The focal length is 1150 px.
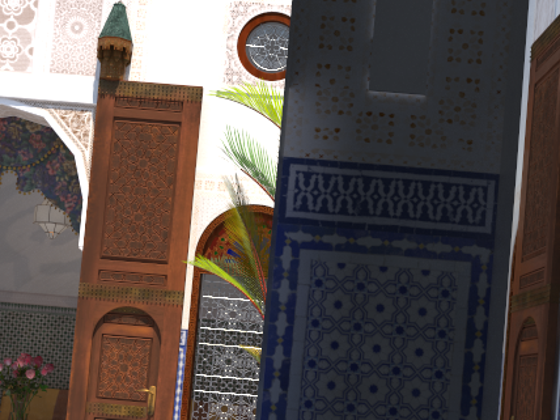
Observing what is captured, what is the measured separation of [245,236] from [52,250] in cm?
350

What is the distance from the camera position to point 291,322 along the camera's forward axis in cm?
163

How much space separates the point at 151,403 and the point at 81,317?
0.60 metres

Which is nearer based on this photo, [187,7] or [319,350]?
[319,350]

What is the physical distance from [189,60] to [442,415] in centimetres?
509

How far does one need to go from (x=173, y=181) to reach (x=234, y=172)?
34cm

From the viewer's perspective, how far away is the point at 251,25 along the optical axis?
257 inches

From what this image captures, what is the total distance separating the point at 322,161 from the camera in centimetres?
167

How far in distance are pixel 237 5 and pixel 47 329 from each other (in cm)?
325

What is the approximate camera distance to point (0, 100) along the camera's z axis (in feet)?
21.3

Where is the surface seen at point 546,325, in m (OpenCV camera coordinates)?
(1.05, 0.45, 4.47)

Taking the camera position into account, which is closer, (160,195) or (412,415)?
(412,415)

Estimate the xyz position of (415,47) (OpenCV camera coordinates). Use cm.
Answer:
(20, -23, 169)

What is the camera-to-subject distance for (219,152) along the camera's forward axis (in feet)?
21.1

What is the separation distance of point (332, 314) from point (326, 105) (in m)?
0.30

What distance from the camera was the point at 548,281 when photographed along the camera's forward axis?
4505 millimetres

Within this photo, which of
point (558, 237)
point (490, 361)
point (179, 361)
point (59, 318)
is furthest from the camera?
point (59, 318)

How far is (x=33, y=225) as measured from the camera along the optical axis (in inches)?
344

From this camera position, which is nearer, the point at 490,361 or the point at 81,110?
the point at 490,361

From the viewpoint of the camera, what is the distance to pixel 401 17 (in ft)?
5.56

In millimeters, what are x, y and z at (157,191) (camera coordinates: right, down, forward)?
(-668, -93, 6323)

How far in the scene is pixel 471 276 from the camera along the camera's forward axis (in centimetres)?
163

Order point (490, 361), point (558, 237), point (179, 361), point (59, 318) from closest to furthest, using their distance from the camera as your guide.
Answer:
point (490, 361) → point (558, 237) → point (179, 361) → point (59, 318)
